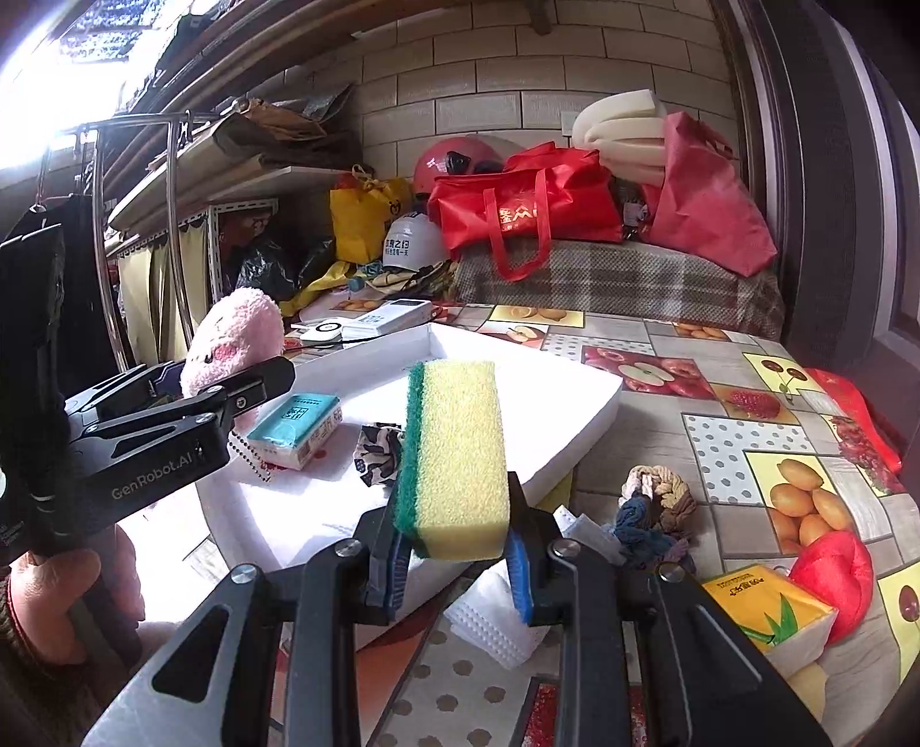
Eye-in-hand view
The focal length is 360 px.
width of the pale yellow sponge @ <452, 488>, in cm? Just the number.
2.8
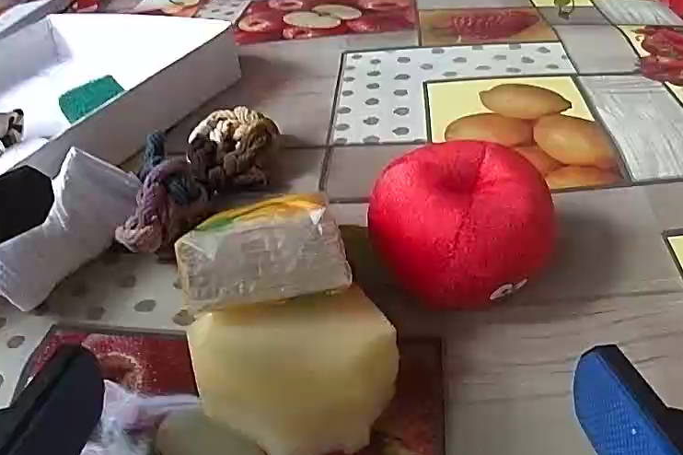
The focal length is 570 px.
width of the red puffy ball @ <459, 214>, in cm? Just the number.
6.3
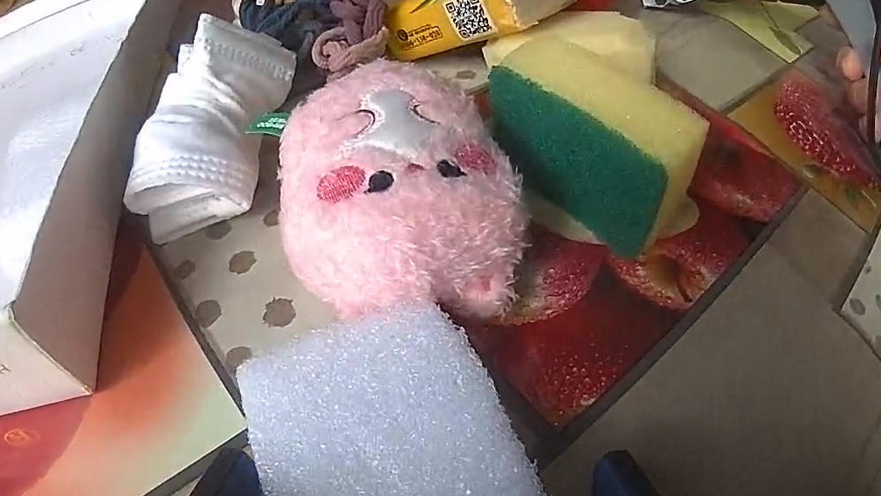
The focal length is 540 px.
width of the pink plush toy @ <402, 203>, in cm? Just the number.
5.8
